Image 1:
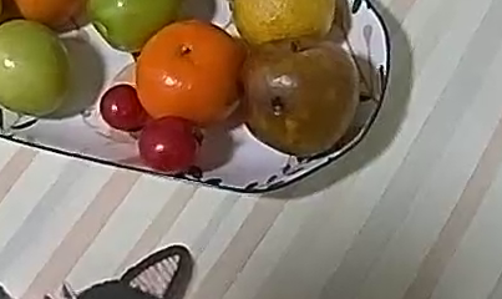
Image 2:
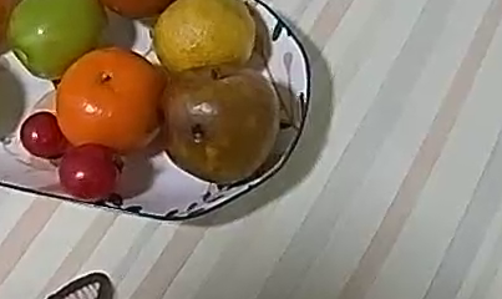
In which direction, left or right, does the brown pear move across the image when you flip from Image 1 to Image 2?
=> left
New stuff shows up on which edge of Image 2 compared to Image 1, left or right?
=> right
